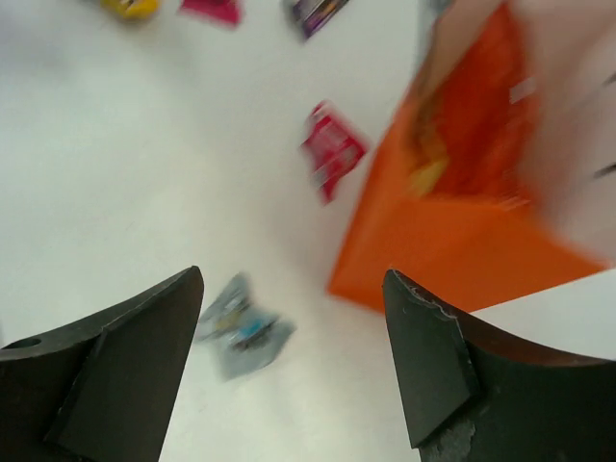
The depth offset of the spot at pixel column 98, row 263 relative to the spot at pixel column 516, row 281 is 16.9 cm.
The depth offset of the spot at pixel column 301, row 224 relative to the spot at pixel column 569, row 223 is 23.0 cm.
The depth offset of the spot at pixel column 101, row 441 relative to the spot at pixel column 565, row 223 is -14.9 cm.
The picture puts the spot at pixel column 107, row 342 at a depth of 8.0 cm.
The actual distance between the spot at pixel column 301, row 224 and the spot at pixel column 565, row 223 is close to 28.1 cm.
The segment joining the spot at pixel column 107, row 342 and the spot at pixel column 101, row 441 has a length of 2.1 cm.
